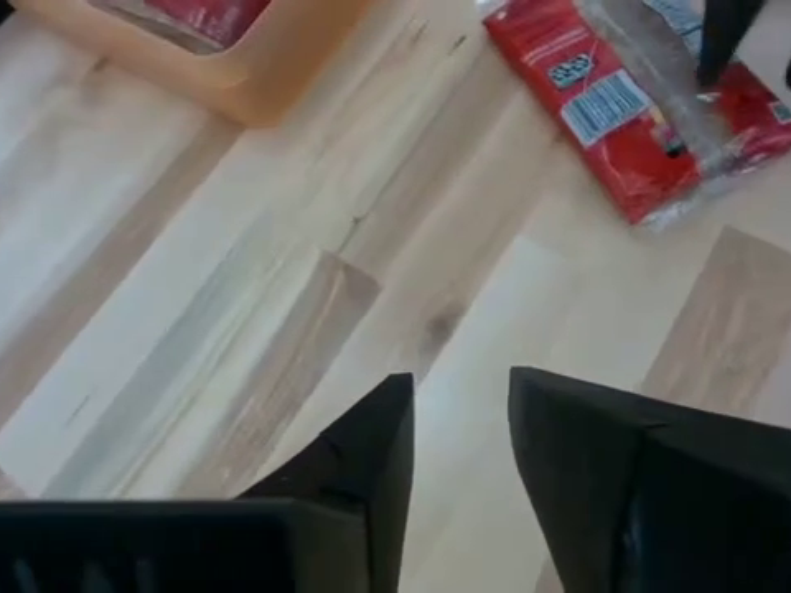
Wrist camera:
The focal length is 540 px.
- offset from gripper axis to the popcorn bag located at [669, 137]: Right by 13.0 cm, up by 4.1 cm.
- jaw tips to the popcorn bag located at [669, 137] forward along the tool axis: 20.3 cm.
